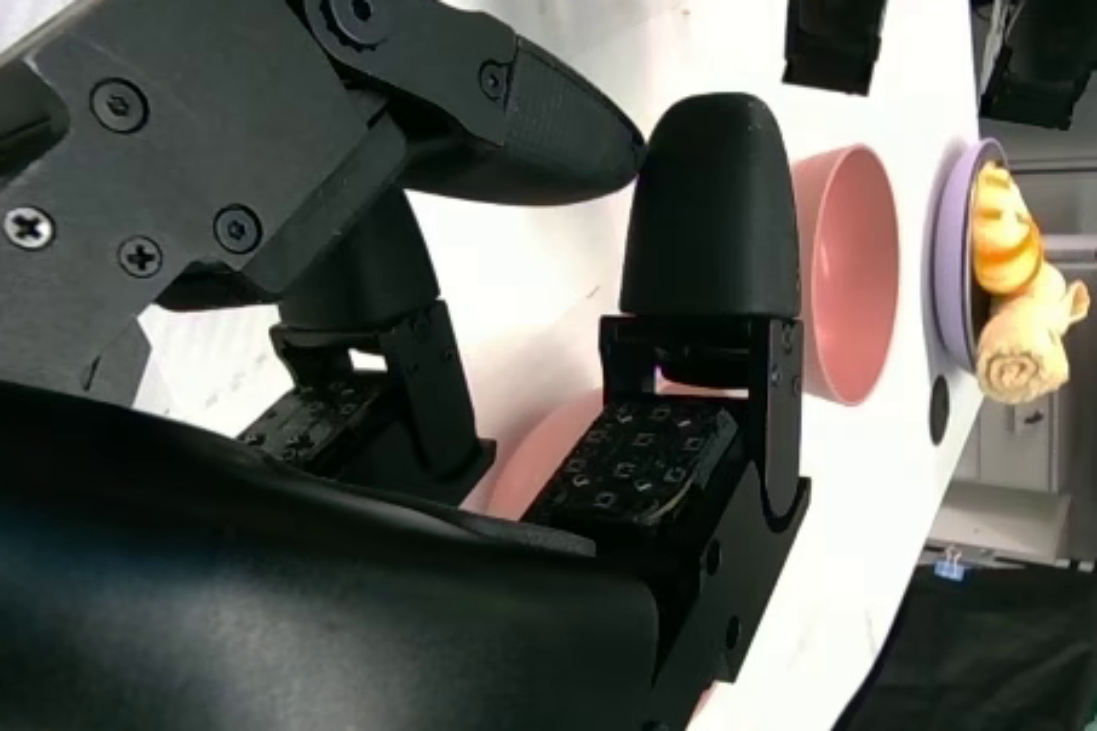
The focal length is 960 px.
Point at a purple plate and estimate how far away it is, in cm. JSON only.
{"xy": [957, 301], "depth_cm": 69.6}
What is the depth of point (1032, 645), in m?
0.946
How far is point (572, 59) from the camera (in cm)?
34.1
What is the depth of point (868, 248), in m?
0.490
